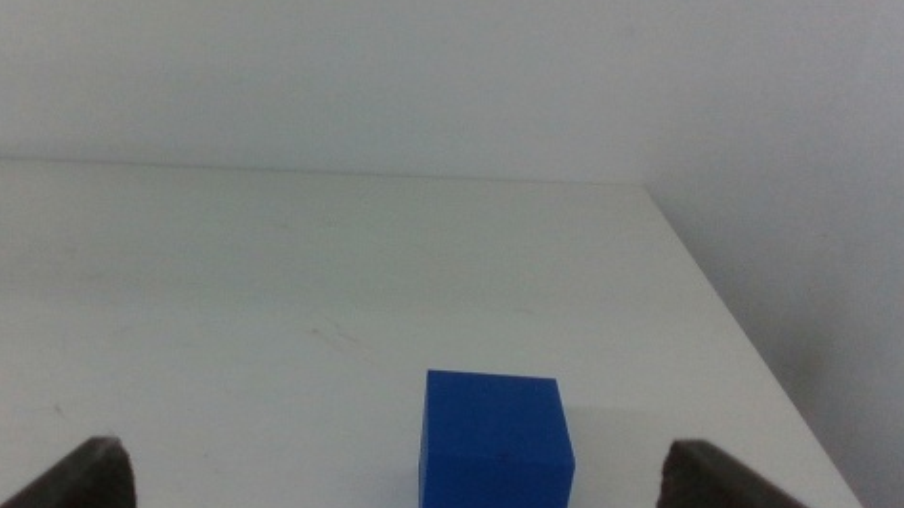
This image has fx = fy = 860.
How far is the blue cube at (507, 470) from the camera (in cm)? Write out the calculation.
Physical size: about 5.1 cm
Endpoints: (419, 464), (573, 475)
Size in pixels = sqrt((573 - 419)^2 + (475 - 464)^2) = 154 px
Distance from the camera = focal length * physical size / size in pixels = 860 * 5.1 / 154 = 28.5 cm
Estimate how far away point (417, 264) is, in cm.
52.3
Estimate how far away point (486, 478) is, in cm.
28.9
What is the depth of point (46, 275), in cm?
49.3
